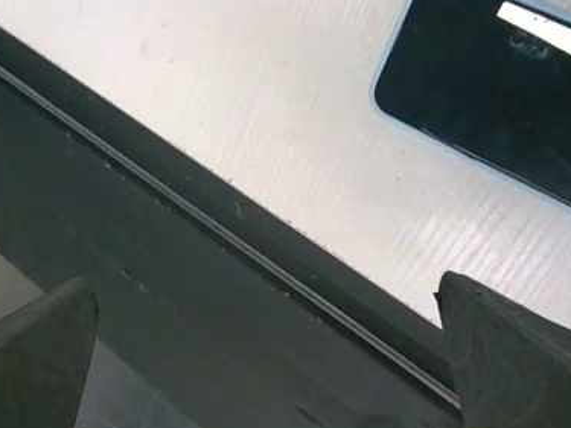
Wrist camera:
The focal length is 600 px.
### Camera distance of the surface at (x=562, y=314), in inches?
Roughly 11.3 in from the viewpoint.

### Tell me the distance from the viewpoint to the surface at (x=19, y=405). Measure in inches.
It's 4.0 in away.

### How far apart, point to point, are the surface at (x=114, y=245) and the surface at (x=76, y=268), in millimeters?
The distance is about 45 mm.

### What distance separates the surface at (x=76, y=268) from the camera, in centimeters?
It's about 43.2 cm away.

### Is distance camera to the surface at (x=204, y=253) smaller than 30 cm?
no

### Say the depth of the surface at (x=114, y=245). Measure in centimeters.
Its depth is about 40.9 cm.

